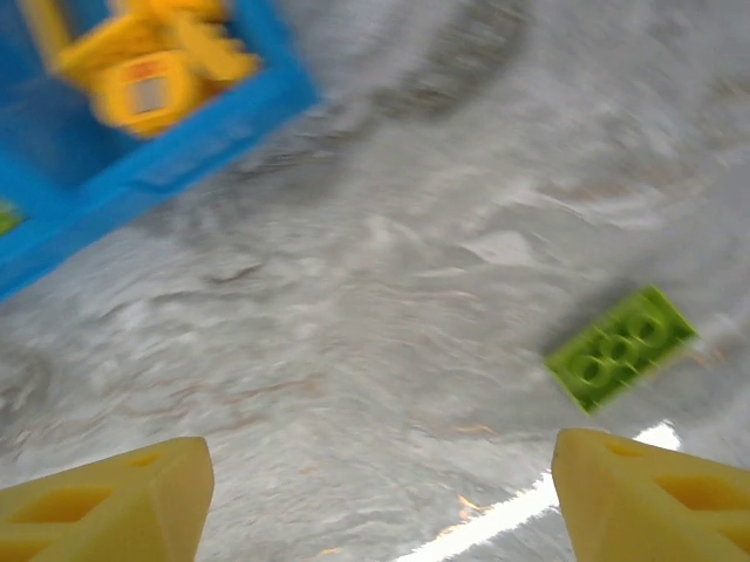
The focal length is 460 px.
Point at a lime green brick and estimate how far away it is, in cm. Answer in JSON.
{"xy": [641, 330], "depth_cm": 21.7}
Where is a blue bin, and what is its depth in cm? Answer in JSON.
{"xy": [76, 178], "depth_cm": 25.8}
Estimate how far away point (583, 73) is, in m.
0.247
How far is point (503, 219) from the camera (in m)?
0.252
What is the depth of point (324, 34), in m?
0.281
